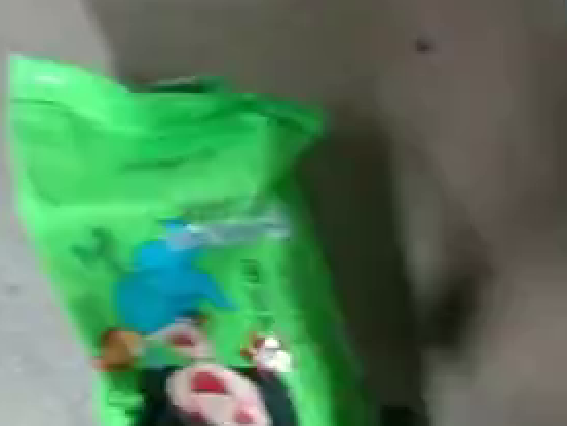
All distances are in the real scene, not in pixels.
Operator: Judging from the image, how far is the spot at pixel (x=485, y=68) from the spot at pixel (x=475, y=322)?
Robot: It comes to 0.055 m.
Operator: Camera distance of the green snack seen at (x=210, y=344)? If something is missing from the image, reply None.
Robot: Maybe 0.137 m.
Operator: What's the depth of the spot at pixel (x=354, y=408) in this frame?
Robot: The depth is 0.147 m.
